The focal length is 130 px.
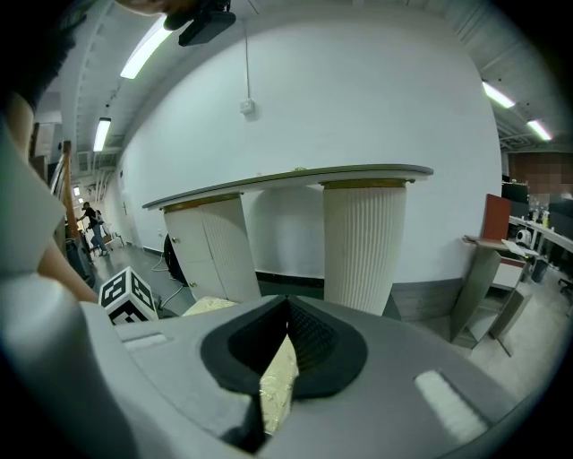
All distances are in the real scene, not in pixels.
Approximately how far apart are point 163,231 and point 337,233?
203.0 centimetres

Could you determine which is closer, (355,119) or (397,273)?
(355,119)

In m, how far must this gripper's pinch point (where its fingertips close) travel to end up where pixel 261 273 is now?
1.053

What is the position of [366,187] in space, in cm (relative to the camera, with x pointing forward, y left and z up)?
(30.7, -20.1, 10.7)

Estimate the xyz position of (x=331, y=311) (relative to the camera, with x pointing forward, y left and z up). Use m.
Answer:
(0.077, -0.029, -0.052)

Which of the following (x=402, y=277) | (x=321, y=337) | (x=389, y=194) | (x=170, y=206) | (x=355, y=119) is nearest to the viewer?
(x=321, y=337)

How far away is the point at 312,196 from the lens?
31.72 inches

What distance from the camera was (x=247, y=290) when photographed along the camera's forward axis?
68.1 cm

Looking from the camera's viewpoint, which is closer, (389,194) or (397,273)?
(389,194)

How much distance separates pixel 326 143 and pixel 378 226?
59.9 cm

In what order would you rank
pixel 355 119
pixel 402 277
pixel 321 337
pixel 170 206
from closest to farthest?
pixel 321 337
pixel 170 206
pixel 355 119
pixel 402 277

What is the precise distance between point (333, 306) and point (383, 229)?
338 mm

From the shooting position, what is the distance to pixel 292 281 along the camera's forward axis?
1.024 meters

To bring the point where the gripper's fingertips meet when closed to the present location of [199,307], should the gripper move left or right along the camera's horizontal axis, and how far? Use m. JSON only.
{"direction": "left", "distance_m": 0.255}

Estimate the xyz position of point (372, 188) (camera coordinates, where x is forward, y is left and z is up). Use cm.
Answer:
(30.1, -21.6, 10.4)

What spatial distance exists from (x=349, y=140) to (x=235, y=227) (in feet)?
2.509

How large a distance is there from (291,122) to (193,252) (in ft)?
2.851

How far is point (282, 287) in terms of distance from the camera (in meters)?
1.017

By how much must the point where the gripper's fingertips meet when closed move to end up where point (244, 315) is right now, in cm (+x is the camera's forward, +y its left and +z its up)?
(-3.3, 1.9, 0.0)

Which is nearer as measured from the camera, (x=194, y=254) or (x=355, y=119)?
(x=194, y=254)

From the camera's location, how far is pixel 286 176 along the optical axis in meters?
0.311

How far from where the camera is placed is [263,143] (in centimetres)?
77.4

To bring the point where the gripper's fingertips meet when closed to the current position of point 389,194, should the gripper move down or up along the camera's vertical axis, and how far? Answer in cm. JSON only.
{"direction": "up", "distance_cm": 14.6}

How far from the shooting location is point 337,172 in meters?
0.275

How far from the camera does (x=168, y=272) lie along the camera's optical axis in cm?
125.3

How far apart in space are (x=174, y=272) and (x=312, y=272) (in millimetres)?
1324

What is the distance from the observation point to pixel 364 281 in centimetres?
38.5
